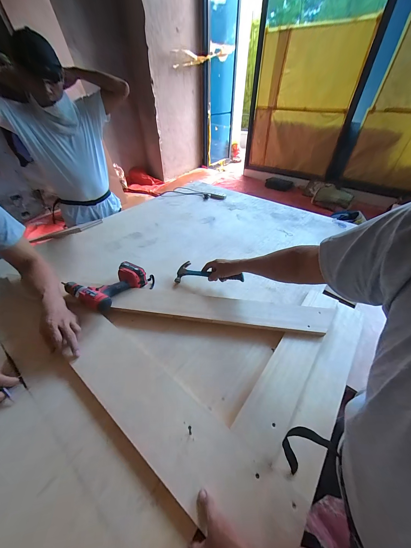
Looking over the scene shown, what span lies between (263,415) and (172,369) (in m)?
0.260

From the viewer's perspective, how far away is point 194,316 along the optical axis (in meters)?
0.677

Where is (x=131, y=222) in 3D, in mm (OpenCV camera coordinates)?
(-410, -283, 1146)

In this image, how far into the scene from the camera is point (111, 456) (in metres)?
0.452

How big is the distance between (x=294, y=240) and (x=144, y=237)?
77.8 centimetres

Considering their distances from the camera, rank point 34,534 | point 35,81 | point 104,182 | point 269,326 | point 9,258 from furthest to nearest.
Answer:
point 104,182
point 35,81
point 9,258
point 269,326
point 34,534

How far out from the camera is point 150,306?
27.61 inches

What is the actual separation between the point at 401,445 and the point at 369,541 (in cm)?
15.3

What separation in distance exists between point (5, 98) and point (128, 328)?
1.128 metres

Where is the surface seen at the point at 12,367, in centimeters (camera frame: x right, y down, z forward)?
(-55.2, 26.8, 59.3)

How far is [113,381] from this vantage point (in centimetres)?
54.6

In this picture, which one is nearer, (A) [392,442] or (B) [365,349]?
(A) [392,442]

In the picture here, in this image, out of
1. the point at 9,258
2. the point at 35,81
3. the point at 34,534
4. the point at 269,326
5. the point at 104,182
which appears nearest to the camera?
the point at 34,534

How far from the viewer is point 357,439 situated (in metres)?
0.274

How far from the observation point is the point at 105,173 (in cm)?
121.7

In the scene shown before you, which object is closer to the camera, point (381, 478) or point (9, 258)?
point (381, 478)

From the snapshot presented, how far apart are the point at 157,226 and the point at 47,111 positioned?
694mm

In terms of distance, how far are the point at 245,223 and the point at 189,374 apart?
0.903 m

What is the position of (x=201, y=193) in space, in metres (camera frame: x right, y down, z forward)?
(-0.030, -0.575, 1.473)

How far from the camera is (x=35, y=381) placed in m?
0.562

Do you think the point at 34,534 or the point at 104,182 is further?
the point at 104,182

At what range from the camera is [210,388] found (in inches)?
21.57

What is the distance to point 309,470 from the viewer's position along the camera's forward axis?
418mm
